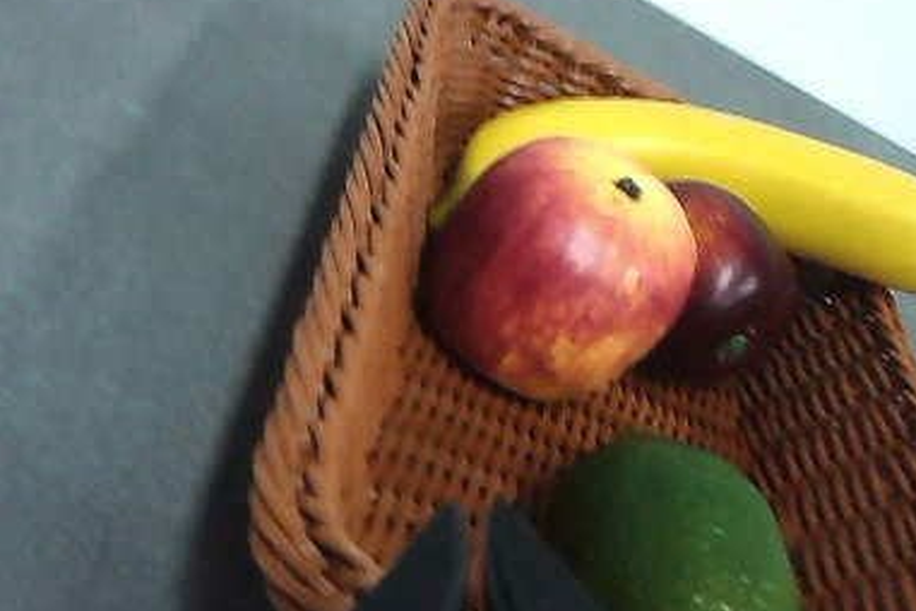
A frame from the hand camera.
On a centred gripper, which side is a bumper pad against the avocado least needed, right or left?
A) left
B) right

A

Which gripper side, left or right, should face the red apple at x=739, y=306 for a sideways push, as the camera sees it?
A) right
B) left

A

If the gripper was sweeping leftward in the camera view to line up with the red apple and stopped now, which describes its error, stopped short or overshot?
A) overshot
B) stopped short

A

